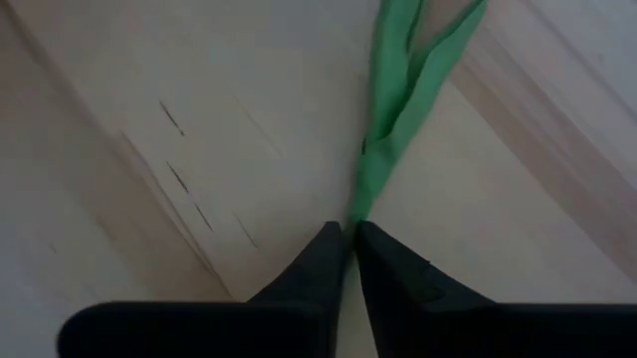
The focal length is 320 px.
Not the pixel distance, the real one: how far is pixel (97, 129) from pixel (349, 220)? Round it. 9cm
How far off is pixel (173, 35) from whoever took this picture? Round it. 12cm
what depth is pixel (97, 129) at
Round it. 11cm
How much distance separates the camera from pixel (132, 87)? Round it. 12cm
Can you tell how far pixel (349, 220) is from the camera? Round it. 11cm
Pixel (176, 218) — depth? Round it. 11cm
